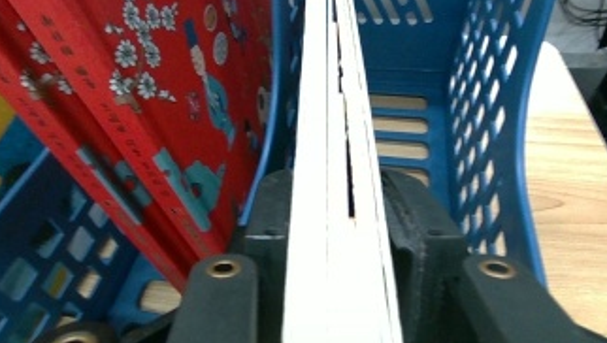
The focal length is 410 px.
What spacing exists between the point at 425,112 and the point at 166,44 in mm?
198

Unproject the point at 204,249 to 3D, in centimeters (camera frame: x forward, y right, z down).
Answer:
(14.5, -3.5, 2.8)

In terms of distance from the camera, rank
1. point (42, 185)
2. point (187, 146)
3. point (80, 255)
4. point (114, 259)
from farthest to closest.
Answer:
point (114, 259), point (80, 255), point (42, 185), point (187, 146)

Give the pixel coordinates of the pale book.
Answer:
(336,185)

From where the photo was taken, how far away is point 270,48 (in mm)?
228

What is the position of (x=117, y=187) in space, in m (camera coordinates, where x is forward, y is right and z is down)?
(0.130, -0.059, 0.005)

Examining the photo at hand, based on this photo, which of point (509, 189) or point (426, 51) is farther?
point (426, 51)

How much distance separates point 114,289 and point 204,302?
16.0 cm

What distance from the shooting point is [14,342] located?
0.15 meters

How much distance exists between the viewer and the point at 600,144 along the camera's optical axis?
10.13 inches

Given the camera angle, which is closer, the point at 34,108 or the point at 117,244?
the point at 34,108

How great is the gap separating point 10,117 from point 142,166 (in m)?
0.10

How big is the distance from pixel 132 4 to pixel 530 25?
119mm

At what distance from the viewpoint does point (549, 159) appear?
9.92 inches

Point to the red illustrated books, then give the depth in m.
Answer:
[121, 72], 0.100 m

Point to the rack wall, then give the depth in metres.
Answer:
(498,93), 0.160 metres

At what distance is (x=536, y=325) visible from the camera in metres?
0.06

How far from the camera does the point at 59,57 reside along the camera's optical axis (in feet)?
0.30

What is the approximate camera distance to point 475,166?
182 mm

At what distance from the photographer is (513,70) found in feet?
0.47
